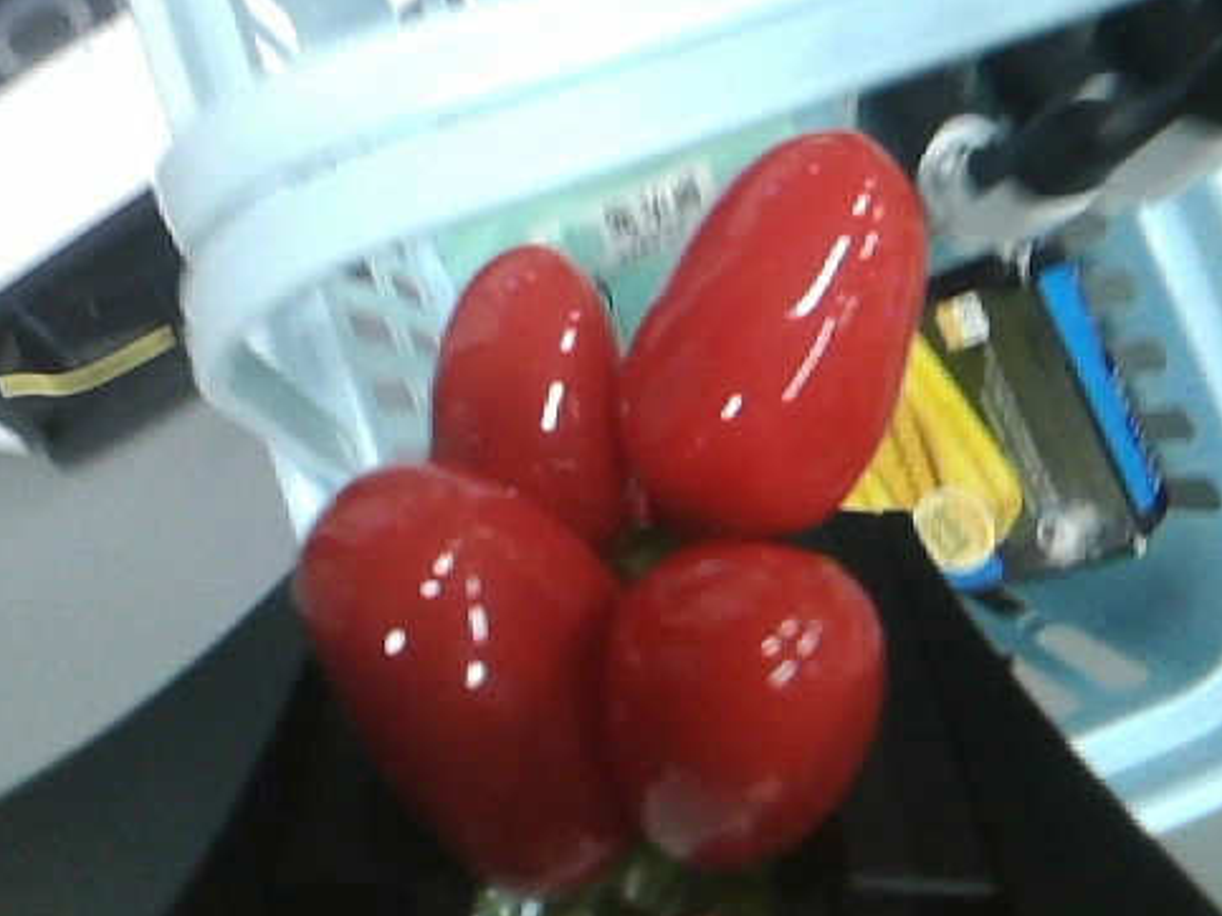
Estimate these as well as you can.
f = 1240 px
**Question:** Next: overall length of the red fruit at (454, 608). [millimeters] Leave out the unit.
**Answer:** 30

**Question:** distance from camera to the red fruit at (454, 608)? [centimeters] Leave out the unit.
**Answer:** 7.8

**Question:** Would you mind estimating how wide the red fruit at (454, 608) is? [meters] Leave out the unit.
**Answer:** 0.018

